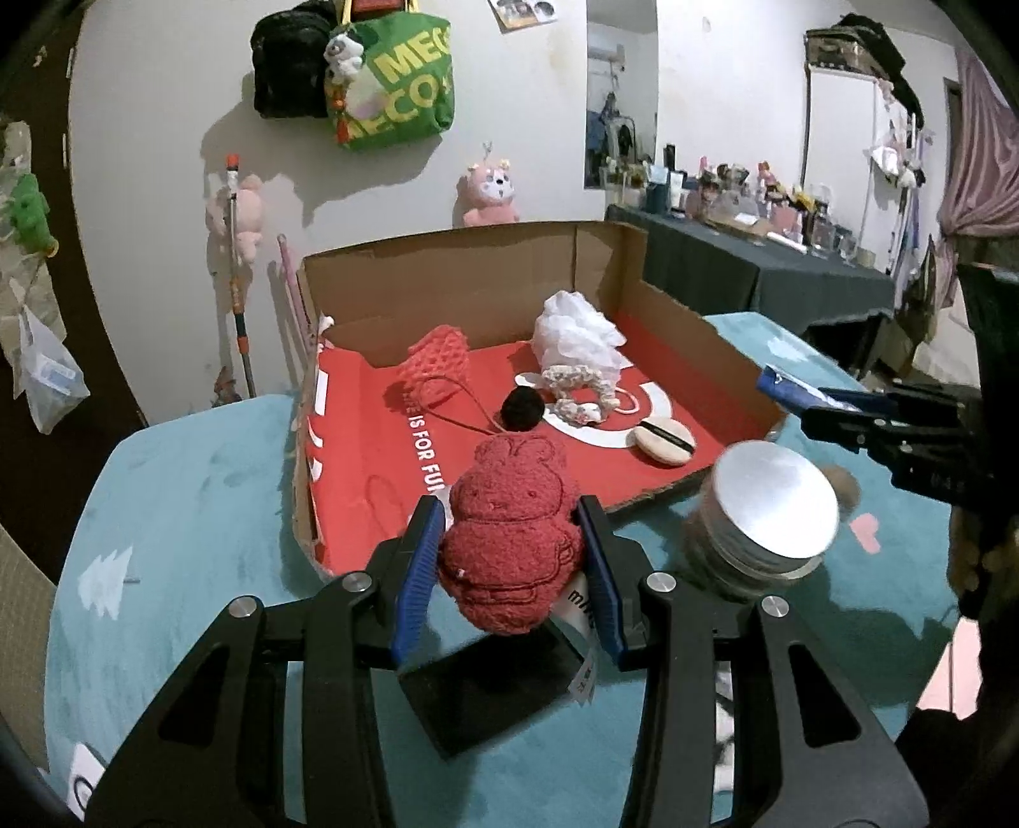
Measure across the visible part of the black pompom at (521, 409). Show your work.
Physical size ≈ 3.4 cm
Edges: (501, 406), (543, 413)
Size in pixels = sqrt((543 - 501)^2 + (413 - 406)^2) = 43 px
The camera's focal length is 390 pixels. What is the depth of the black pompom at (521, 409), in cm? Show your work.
Distance = focal length * physical size / size in pixels = 390 * 3.4 / 43 = 30.8 cm
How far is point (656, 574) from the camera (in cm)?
7.6
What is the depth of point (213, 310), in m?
0.966
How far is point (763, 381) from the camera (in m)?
0.193
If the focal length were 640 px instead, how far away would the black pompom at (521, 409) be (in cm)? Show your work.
Distance = focal length * physical size / size in pixels = 640 * 3.4 / 43 = 50.6 cm
